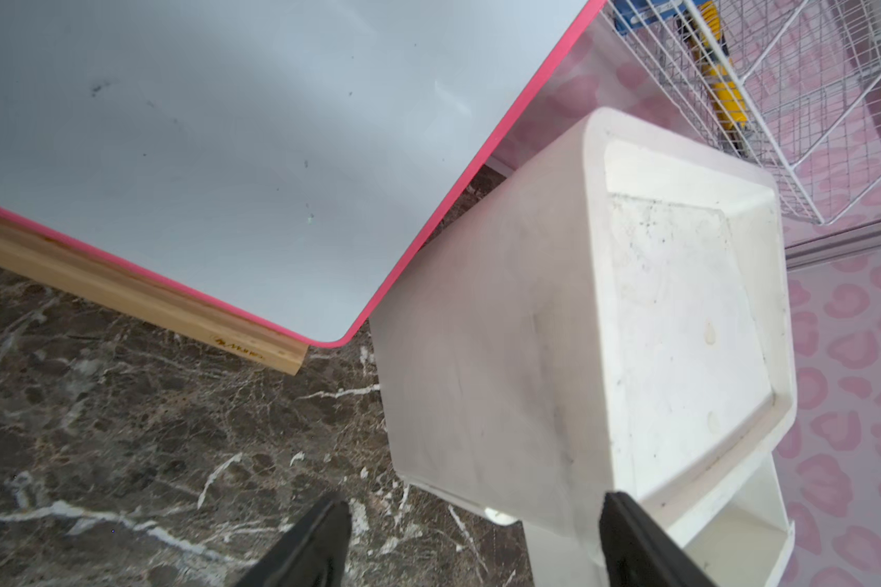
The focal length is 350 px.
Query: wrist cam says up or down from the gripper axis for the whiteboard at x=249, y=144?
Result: Up.
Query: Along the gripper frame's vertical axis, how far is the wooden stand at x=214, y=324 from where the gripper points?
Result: 2.7 centimeters down.
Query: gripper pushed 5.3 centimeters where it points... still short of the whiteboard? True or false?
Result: True.
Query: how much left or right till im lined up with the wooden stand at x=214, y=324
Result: 17.8 centimeters left.
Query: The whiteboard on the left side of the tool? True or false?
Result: True.
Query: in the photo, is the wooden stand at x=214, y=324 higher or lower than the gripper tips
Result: Higher.
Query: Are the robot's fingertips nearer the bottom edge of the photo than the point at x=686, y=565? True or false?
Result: False.
